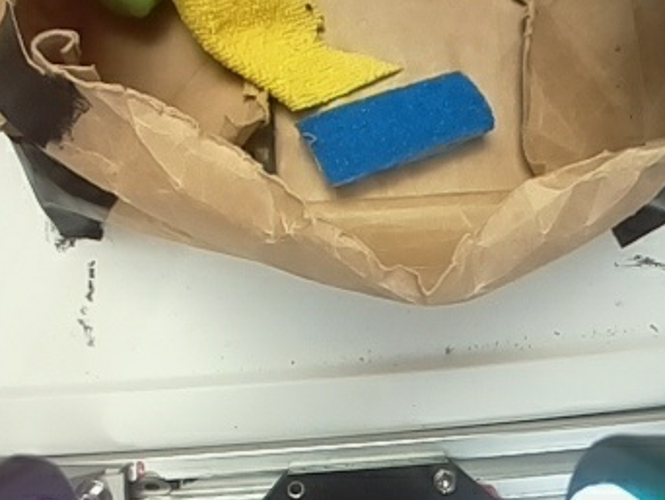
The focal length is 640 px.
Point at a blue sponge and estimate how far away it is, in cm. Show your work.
Position in the image: (374, 135)
Edge pixels: (313, 155), (483, 98)
Apparent size = sqrt((483 - 313)^2 + (155 - 98)^2) = 179 px
Actual size: about 6.9 cm
Depth = focal length * actual size / apparent size = 640 * 6.9 / 179 = 24.7 cm
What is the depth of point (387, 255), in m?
0.25
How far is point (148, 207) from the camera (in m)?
0.17
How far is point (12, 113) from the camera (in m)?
0.16
